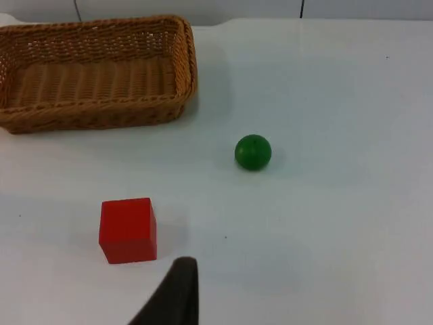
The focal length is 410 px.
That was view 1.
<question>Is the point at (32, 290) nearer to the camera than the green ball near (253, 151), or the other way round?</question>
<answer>The point at (32, 290)</answer>
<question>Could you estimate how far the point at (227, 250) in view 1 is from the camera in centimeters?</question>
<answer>Approximately 43.8 cm</answer>
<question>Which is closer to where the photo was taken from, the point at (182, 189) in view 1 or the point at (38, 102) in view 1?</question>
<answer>The point at (182, 189) in view 1</answer>
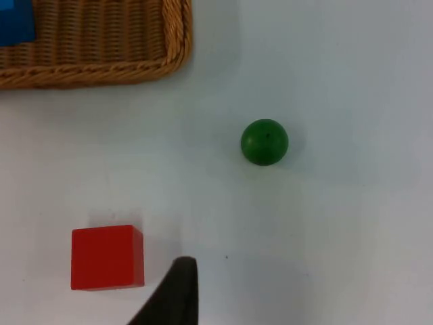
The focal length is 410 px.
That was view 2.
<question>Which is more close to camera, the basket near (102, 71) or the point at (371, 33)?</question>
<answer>The basket near (102, 71)</answer>
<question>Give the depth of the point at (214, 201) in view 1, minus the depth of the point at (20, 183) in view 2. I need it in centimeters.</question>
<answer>7.7 cm</answer>
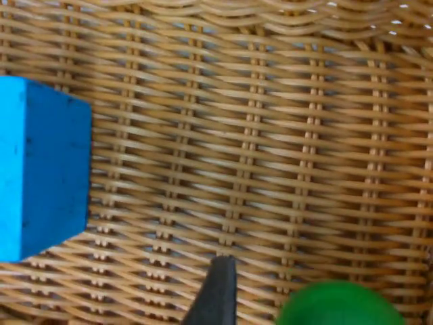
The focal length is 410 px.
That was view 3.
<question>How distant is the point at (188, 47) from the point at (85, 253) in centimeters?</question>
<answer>Approximately 9.1 cm</answer>
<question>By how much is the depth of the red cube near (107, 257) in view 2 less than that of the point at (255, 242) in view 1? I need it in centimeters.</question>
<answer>11.5 cm</answer>
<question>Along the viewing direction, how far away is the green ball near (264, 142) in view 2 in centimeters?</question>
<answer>Approximately 37.4 cm</answer>
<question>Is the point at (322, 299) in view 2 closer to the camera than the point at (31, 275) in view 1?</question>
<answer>Yes</answer>
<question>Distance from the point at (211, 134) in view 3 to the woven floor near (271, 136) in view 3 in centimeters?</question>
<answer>Approximately 2.3 cm</answer>
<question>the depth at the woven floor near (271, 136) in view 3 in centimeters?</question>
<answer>Approximately 15.7 cm</answer>
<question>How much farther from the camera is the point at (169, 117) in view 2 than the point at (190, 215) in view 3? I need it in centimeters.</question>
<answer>26.2 cm</answer>
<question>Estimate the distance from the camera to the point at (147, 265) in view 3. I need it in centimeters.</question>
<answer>Approximately 16.3 cm</answer>
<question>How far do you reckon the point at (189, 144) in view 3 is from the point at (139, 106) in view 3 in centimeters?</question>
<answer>Approximately 2.4 cm</answer>
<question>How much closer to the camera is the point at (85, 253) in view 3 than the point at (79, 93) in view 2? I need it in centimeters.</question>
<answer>26.5 cm</answer>
